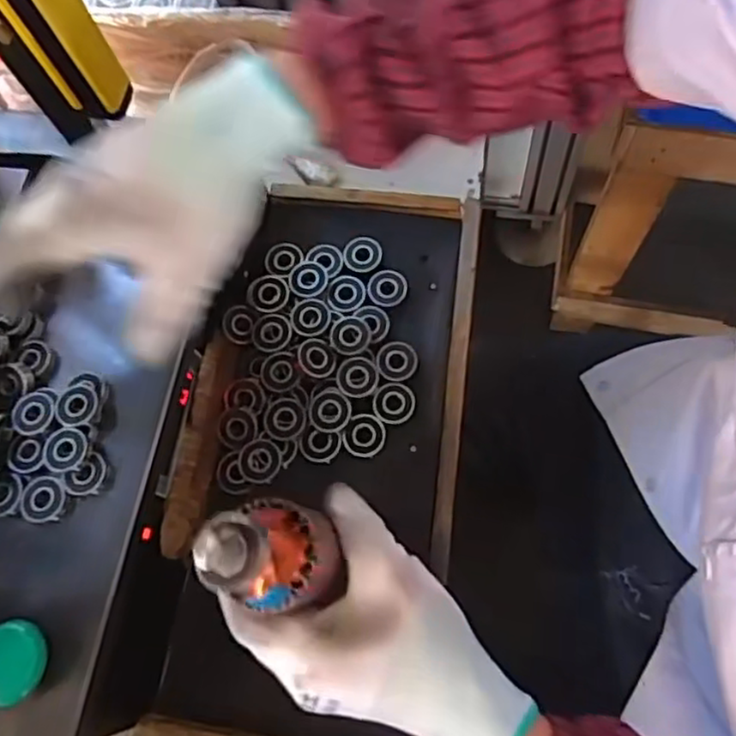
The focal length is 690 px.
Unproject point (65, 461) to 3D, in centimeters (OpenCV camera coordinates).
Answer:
(-17.4, 5.1, 41.0)

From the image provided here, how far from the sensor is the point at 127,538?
41.3 cm

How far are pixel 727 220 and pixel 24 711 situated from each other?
105.8cm

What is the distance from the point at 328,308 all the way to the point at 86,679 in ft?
0.930

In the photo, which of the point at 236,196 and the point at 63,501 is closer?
the point at 236,196

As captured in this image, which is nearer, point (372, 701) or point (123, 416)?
point (372, 701)

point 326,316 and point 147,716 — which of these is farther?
point 326,316

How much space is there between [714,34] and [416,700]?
0.338 meters

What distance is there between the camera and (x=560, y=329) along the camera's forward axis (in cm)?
128.0

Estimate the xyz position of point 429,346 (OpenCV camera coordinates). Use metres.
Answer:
(0.048, -0.018, 0.534)

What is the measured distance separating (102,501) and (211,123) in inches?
9.27

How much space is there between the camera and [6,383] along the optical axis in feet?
1.412

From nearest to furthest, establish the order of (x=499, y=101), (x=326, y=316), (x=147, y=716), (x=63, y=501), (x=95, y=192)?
(x=95, y=192), (x=499, y=101), (x=63, y=501), (x=147, y=716), (x=326, y=316)

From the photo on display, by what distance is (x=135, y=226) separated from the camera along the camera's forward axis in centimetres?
30.6

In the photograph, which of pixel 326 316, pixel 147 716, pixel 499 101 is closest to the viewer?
pixel 499 101

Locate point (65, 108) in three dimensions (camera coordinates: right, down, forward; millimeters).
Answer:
(-189, -164, 420)

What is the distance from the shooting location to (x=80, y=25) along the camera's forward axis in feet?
1.189

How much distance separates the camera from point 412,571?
1.232ft

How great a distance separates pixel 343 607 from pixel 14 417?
0.224m

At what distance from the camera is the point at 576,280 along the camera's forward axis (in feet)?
3.670

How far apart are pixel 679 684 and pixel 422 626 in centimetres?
22.8

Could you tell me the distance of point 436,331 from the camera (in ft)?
1.767

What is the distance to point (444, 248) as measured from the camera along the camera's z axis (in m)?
0.561
